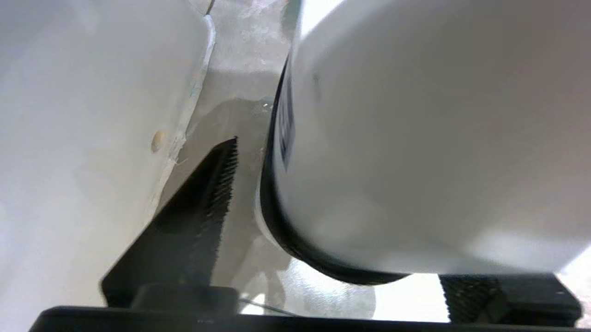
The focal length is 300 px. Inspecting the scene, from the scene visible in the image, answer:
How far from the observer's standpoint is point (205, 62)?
0.318 metres

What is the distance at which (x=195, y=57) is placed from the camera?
0.318 meters
